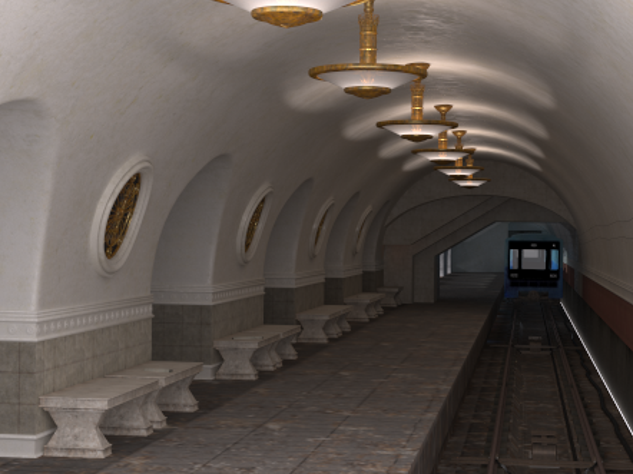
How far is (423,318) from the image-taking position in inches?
1168

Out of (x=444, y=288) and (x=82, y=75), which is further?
(x=444, y=288)

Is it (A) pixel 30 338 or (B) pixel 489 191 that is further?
(B) pixel 489 191

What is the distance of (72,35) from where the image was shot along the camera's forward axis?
8.91 metres

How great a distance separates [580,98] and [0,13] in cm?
701

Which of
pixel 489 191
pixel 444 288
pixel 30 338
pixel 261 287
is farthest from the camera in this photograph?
pixel 444 288

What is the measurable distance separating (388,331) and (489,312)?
750 cm

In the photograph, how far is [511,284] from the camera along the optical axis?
1859 inches

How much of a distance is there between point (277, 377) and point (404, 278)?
1972 centimetres

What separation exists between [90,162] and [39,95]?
1.83 meters

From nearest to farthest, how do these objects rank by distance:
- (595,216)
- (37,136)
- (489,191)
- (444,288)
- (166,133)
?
(37,136) < (166,133) < (595,216) < (489,191) < (444,288)

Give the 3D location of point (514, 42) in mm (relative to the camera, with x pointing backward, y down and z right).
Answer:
(-12134, -1865, 1899)

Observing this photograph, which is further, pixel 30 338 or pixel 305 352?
pixel 305 352

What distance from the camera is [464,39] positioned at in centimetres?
1312

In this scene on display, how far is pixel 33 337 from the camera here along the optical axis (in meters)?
10.7

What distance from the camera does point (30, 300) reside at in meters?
10.7

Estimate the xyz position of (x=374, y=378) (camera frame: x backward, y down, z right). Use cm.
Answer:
(-1691, 189, 77)

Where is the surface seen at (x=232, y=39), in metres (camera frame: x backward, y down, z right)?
(-11.45, -1.78, -0.75)

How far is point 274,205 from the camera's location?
19.4 m

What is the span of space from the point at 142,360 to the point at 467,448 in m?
5.76

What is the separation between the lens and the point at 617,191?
16710 millimetres

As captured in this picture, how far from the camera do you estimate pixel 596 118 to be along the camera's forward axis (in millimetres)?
13423

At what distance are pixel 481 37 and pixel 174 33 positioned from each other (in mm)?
3678
